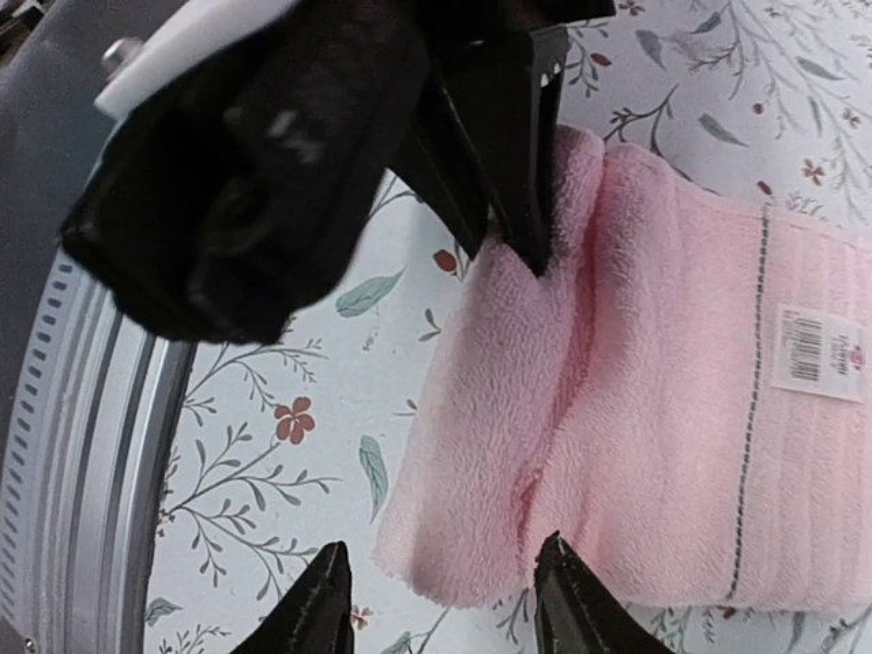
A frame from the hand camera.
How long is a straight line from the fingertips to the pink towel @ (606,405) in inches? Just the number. 2.8
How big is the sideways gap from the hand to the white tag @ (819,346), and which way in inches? 5.6 to the right
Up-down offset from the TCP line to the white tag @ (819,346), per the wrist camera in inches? 0.9 up
